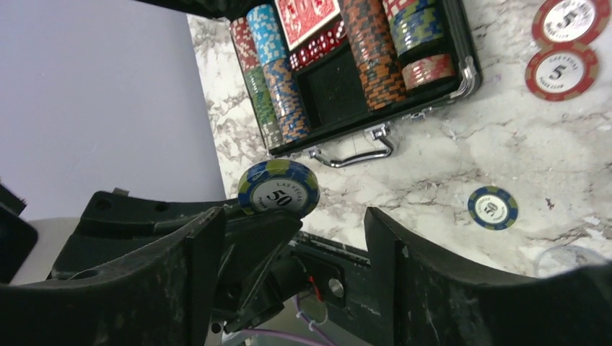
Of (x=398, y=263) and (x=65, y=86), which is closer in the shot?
(x=398, y=263)

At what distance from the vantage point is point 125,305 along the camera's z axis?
67 millimetres

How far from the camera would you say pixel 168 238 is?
0.344ft

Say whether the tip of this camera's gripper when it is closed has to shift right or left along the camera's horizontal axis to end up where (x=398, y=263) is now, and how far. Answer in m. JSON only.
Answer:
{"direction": "right", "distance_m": 0.033}

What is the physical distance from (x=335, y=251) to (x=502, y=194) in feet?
0.81

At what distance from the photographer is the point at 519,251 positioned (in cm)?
26.6

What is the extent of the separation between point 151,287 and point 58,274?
0.351 feet

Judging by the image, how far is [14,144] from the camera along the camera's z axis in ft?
1.64

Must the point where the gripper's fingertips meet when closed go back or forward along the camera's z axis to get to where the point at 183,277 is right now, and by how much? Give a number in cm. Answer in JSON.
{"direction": "back", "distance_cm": 5.2}

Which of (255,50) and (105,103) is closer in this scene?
(255,50)

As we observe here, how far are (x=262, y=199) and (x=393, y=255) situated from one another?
0.07 metres

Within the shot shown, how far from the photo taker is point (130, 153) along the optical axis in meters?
0.60

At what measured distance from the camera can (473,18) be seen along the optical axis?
247mm

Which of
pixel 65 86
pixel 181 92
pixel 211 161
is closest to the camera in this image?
pixel 65 86

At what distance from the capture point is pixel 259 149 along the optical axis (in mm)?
541

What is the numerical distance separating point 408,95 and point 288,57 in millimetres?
174

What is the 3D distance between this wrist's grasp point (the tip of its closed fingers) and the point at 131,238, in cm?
9.2

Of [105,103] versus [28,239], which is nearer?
[28,239]

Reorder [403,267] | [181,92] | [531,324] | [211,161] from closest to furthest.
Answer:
[531,324]
[403,267]
[181,92]
[211,161]

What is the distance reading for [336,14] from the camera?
0.31 m

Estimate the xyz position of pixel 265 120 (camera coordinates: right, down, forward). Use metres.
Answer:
(-0.057, -0.073, 0.421)

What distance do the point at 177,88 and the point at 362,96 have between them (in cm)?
46.7

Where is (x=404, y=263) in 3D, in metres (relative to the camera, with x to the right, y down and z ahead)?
(0.028, 0.026, 0.090)

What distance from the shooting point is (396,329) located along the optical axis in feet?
0.33

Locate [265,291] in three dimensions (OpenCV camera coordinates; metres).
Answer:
(-0.060, 0.166, 0.443)

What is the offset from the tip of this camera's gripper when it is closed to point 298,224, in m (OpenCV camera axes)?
(0.001, 0.006, 0.008)

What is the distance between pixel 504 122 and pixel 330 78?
0.19 m
